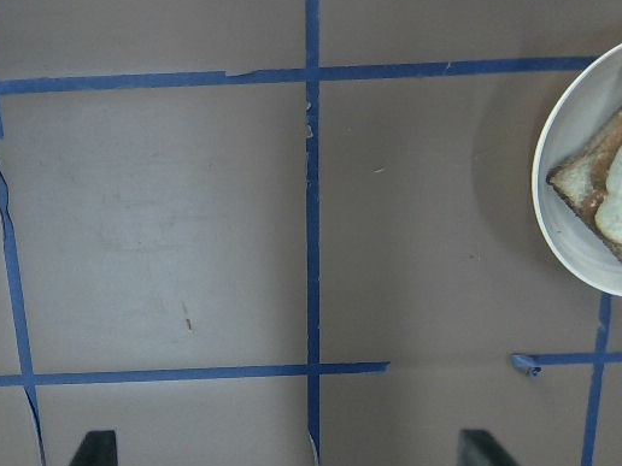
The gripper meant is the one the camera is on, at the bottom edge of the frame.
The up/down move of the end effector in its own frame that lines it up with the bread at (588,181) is 8 centimeters up.
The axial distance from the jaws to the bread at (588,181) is 26 centimeters.
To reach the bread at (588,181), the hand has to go right.
